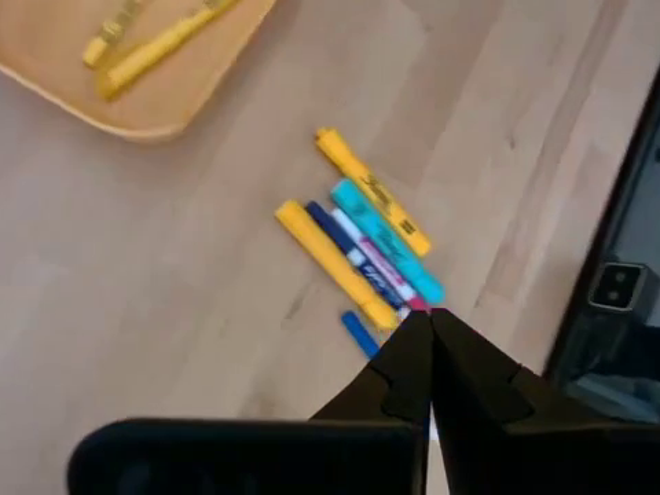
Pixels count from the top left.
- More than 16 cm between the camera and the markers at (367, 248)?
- Yes
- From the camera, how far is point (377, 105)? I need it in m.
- Somewhere near 0.347 m.
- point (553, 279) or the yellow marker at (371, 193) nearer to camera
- That's the yellow marker at (371, 193).
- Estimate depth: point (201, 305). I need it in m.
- Roughly 0.309 m.
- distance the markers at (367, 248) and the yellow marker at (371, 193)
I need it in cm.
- I get 4.1 cm.
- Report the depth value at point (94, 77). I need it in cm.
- About 29.3 cm.
